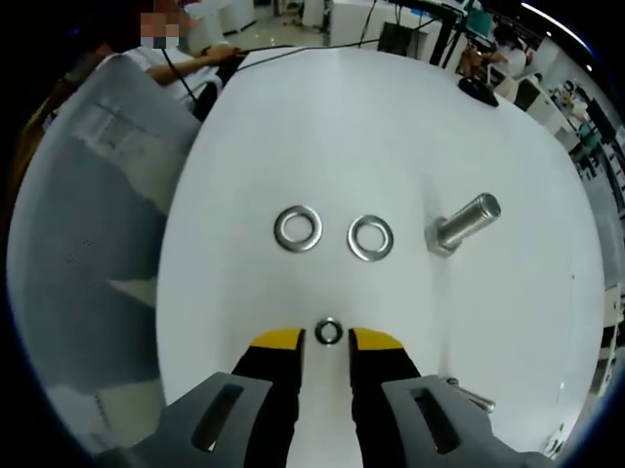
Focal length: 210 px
**Question:** is the small washer thinner than 5 centimetres across
Return JSON.
**Answer:** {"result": true}

**Question:** How far would I have to move to get from the large bolt located at (464, 224) to the small washer located at (329, 332) in a straight line, in cm? Roughly is fine. Return JSON.
**Answer:** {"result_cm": 11}

